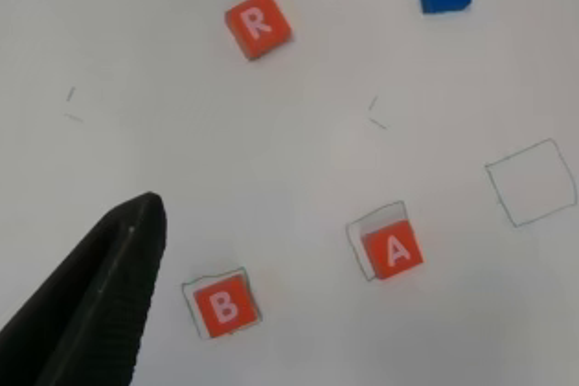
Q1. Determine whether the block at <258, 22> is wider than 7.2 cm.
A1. no

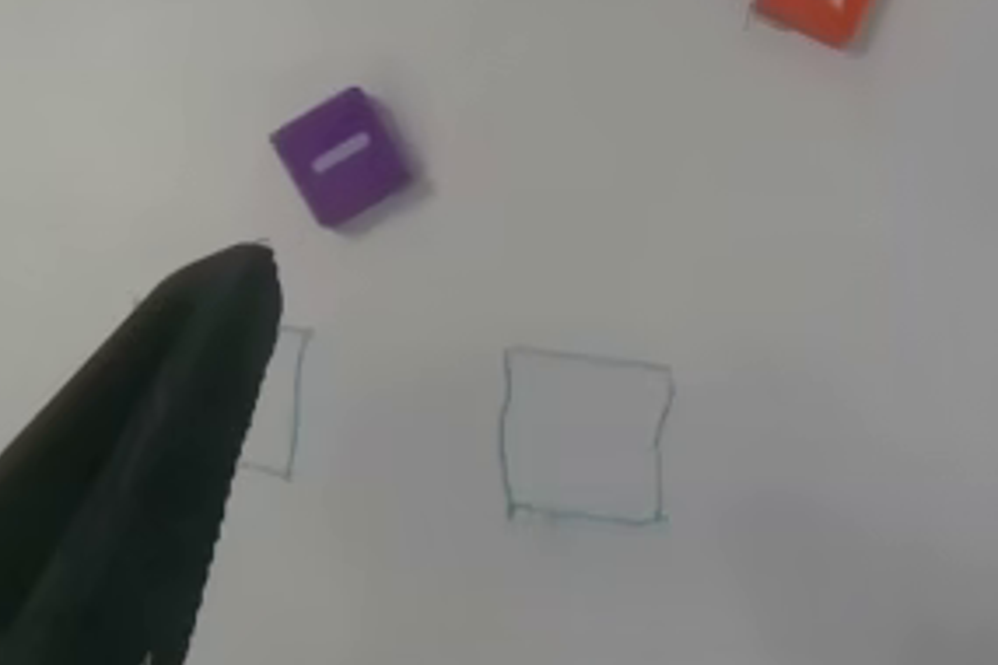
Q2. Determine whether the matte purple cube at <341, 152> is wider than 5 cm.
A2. no

